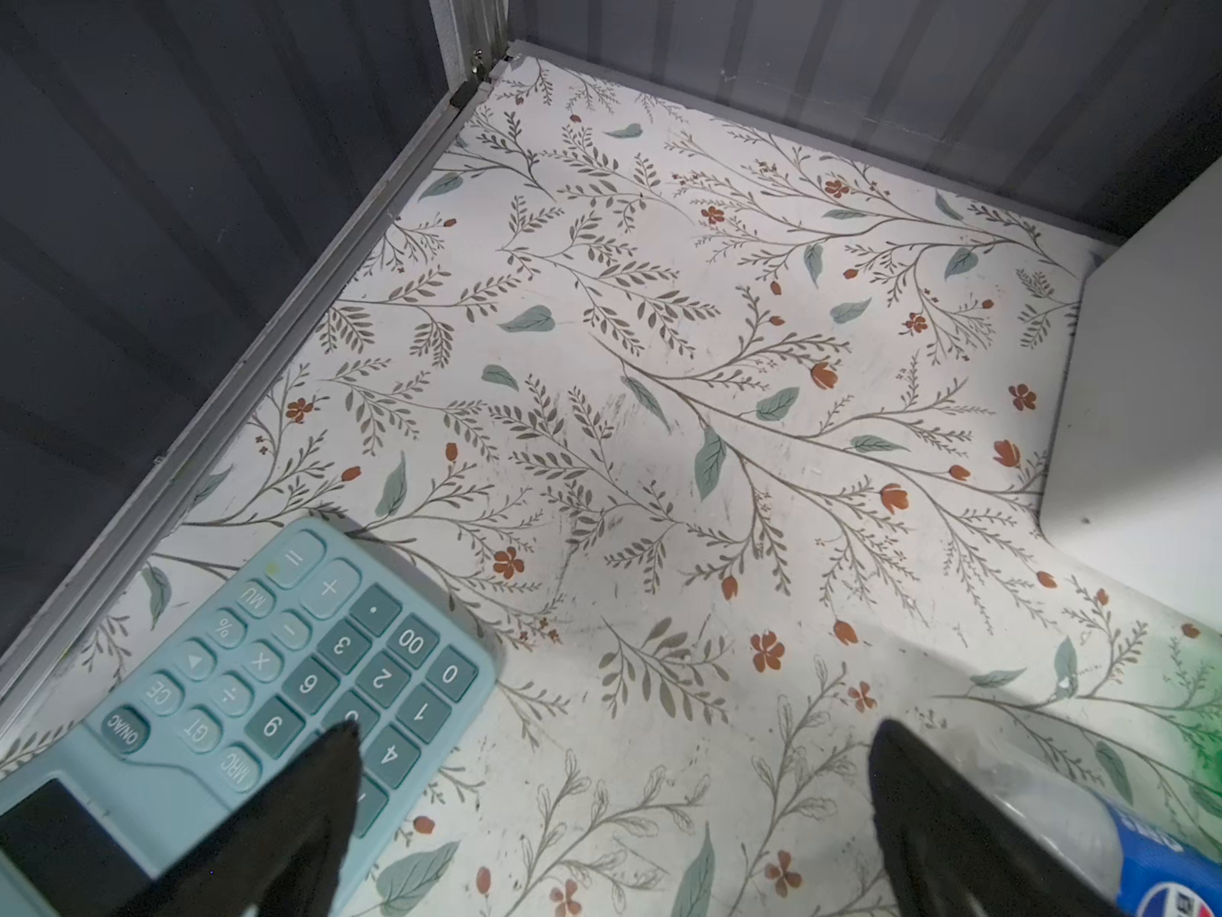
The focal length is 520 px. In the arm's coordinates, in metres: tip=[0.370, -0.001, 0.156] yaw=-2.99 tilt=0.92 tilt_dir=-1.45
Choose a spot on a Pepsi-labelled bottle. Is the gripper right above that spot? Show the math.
Pepsi-labelled bottle: at (1149, 857)
Where the gripper would land: (593, 740)
Gap right in the picture ≈ 0.179 m
Gap up in the picture ≈ -0.032 m
Picture right, in the arm's axes = (cos(yaw), sin(yaw)) = (cos(-2.99), sin(-2.99)) = (-0.989, -0.151)
Picture up, in the arm's axes = (-sin(yaw), cos(yaw)) = (0.151, -0.989)
Move = gap right · picture right + gap up · picture up = 0.179 · (-0.989, -0.151) + (-0.032) · (0.151, -0.989) = (-0.182, 0.005) m
Goal = tip + move = (0.370, -0.001) + (-0.182, 0.005) = (0.188, 0.004) m
Distance to move = √((-0.182)² + 0.005²) = 0.182 m
Lined up (within 0.02 m)? 0.182 ≥ 0.02, so no
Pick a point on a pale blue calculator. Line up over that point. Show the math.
Pale blue calculator: at (276, 675)
Where the gripper would land: (593, 740)
Gap right in the picture ≈ -0.127 m
Gap up in the picture ≈ 0.022 m
Picture right, in the arm's axes = (cos(yaw), sin(yaw)) = (cos(-2.99), sin(-2.99)) = (-0.989, -0.151)
Picture up, in the arm's axes = (-sin(yaw), cos(yaw)) = (0.151, -0.989)
Move = gap right · picture right + gap up · picture up = -0.127 · (-0.989, -0.151) + 0.022 · (0.151, -0.989) = (0.129, -0.003) m
Goal = tip + move = (0.370, -0.001) + (0.129, -0.003) = (0.499, -0.004) m
Distance to move = √(0.129² + (-0.003)²) = 0.129 m
Lined up before moving (within 0.02 m)? 0.129 ≥ 0.02, so no
